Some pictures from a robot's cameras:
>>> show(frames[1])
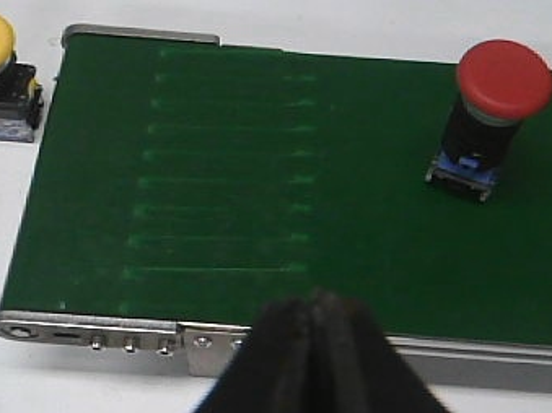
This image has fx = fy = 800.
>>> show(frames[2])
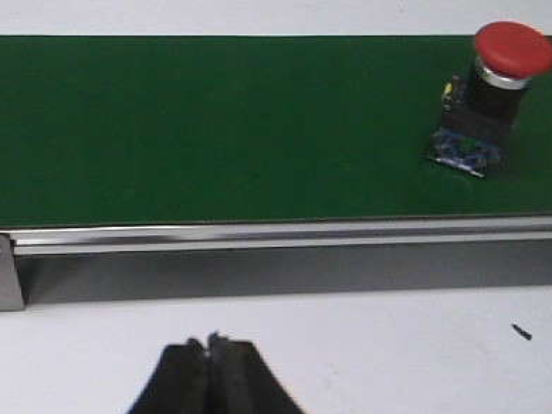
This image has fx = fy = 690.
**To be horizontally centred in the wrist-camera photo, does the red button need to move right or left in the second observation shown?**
Left

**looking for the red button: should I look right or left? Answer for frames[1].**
Right

